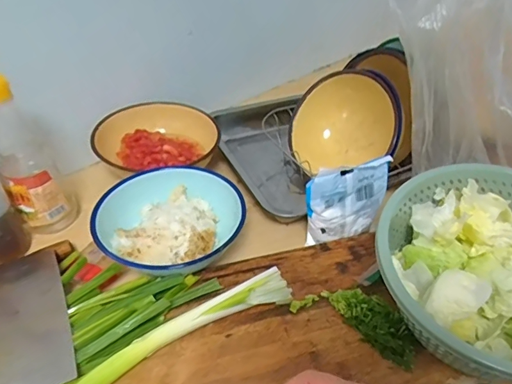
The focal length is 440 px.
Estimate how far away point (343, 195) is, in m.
0.570
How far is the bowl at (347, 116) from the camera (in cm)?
70.2
